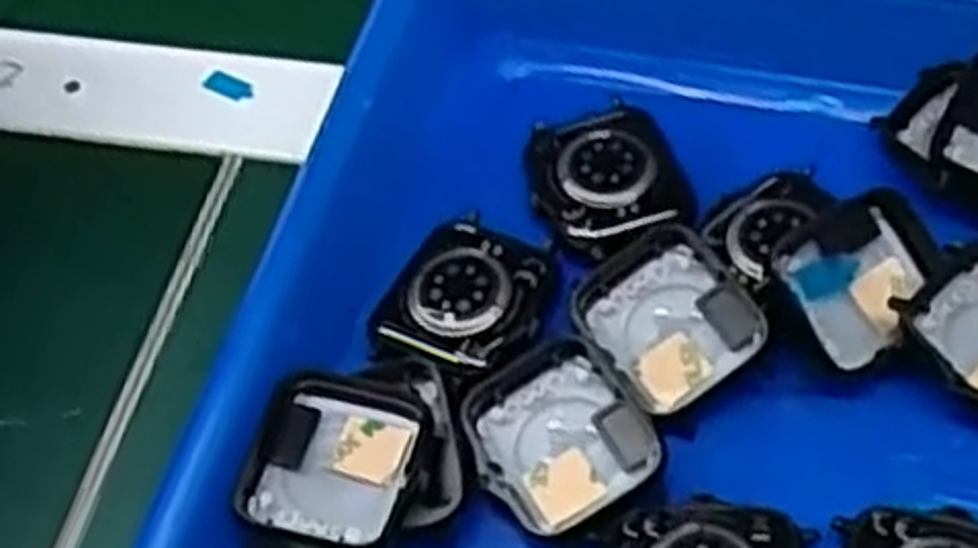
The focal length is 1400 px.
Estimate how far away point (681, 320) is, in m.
0.323
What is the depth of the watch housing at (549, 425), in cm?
31.8
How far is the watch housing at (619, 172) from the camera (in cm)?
35.4
